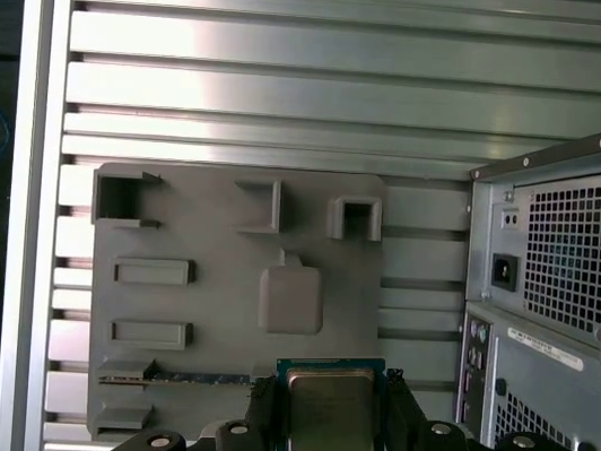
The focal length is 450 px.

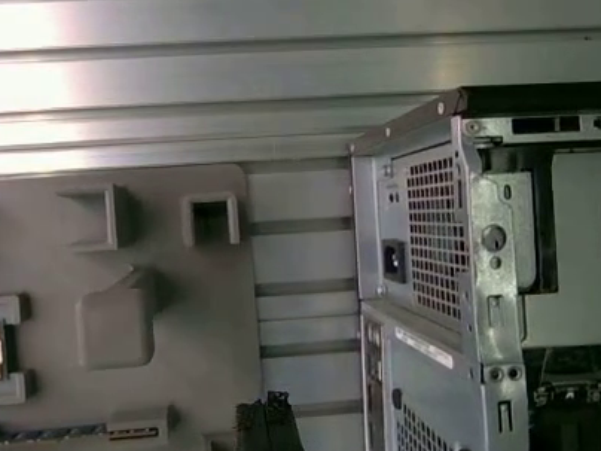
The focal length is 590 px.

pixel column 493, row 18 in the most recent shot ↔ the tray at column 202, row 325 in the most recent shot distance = 0.282 m.
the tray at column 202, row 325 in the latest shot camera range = 0.372 m.
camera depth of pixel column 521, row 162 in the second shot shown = 0.229 m.
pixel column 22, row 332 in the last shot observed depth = 0.352 m.
